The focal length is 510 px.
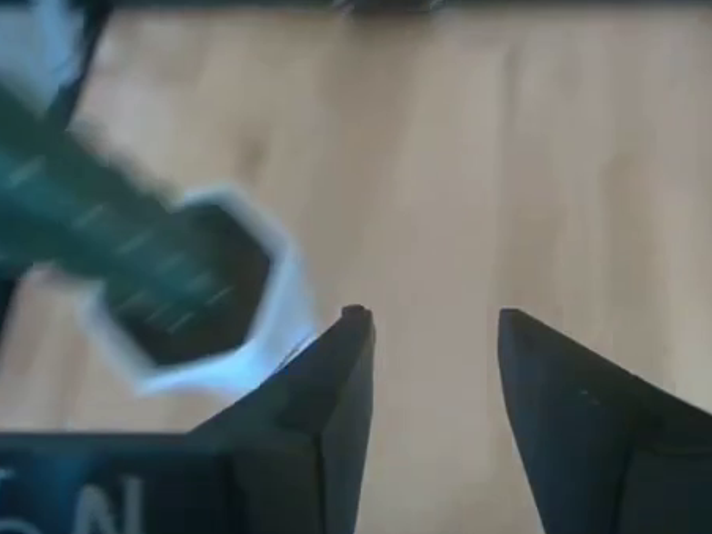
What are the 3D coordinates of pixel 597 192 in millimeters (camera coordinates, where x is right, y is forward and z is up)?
(229, 469, 70)

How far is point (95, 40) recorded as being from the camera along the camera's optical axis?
631 millimetres

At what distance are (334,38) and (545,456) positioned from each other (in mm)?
575

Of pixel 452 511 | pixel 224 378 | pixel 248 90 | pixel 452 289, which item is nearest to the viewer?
pixel 224 378

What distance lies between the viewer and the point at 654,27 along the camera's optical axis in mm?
514

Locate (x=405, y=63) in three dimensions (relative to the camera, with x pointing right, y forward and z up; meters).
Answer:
(0.054, 0.549, 0.221)

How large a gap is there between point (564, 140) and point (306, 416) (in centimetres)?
49.7

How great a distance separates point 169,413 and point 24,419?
0.140 meters

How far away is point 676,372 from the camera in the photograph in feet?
1.346

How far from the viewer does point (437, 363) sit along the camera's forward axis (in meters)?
0.445

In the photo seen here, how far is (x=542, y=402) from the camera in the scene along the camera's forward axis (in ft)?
0.262

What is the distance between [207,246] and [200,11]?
1.387 feet

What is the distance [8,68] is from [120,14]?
0.484 feet

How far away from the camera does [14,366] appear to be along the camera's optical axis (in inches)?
19.82

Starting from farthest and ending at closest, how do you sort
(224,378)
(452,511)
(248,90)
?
(248,90) → (452,511) → (224,378)

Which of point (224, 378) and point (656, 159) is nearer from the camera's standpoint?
point (224, 378)

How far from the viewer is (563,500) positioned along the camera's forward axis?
0.245ft

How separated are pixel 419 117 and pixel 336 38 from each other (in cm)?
14.5

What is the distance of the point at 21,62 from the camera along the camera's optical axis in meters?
0.633

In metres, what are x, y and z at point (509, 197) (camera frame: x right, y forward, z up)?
(0.148, 0.482, 0.067)

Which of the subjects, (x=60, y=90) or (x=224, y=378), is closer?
(x=224, y=378)

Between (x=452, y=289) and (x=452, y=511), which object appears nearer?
(x=452, y=511)

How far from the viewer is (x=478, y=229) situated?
47.7cm
